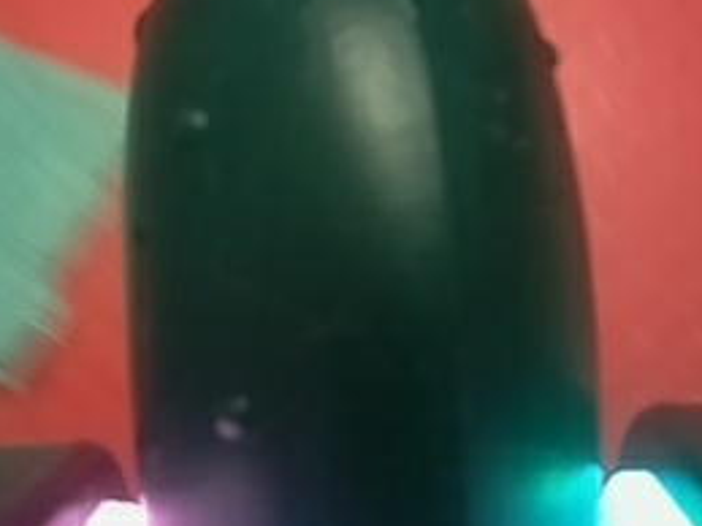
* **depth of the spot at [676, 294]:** 7.1 inches
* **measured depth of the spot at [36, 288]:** 7.1 inches
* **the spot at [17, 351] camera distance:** 7.1 inches
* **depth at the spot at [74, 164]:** 7.1 inches
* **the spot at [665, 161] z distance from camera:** 7.1 inches
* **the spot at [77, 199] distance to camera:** 7.1 inches
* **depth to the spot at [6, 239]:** 7.1 inches
